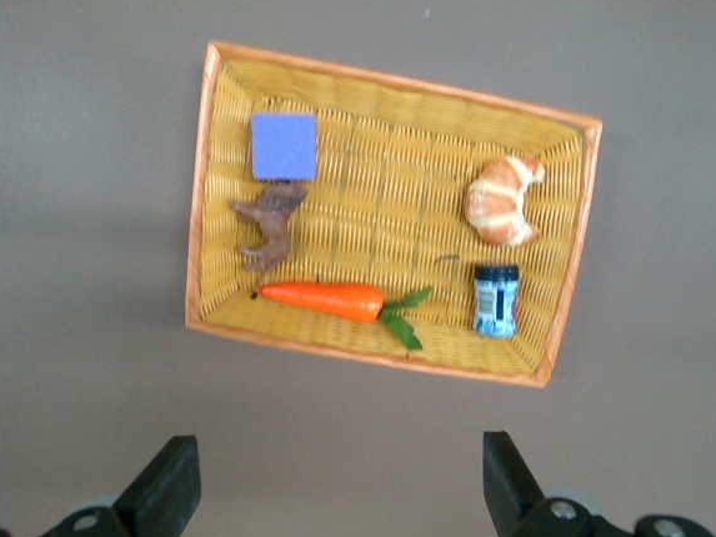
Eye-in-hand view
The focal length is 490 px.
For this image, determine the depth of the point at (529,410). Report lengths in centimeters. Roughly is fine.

about 58 cm

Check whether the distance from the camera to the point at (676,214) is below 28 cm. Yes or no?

no

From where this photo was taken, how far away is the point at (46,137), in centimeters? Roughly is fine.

about 53 cm

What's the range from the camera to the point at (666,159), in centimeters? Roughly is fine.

about 53 cm

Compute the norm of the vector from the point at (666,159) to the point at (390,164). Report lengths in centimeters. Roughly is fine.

about 31 cm

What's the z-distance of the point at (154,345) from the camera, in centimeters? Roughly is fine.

about 56 cm

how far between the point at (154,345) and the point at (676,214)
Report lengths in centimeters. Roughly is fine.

about 62 cm

